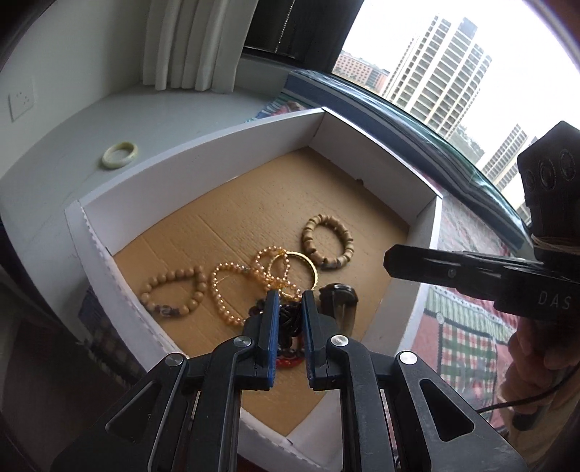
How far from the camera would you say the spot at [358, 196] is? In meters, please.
It's about 0.437 meters away.

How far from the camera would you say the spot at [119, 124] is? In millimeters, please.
378 millimeters, roughly.

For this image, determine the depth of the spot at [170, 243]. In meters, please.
Its depth is about 0.258 meters.

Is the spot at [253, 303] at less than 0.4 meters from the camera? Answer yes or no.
yes

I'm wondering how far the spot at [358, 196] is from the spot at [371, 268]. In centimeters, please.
~17.0 centimeters

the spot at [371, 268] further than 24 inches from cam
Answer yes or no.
no

